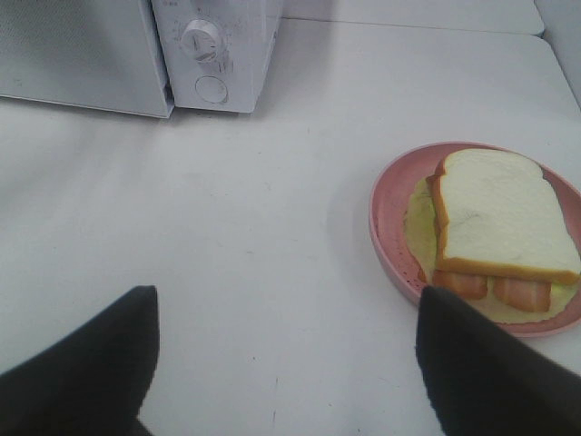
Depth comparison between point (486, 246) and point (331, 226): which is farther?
point (331, 226)
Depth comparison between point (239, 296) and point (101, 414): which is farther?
point (239, 296)
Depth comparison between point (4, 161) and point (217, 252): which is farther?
point (4, 161)
